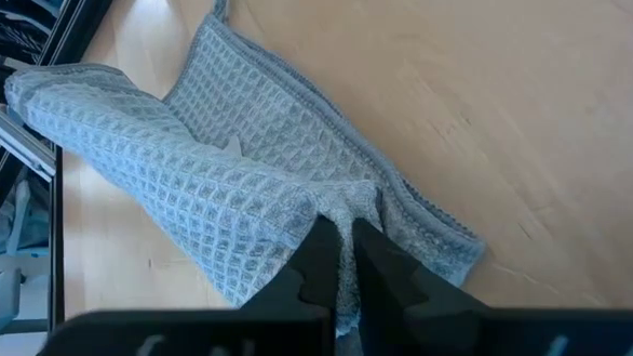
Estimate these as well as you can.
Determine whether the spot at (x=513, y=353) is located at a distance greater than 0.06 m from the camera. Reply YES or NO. NO
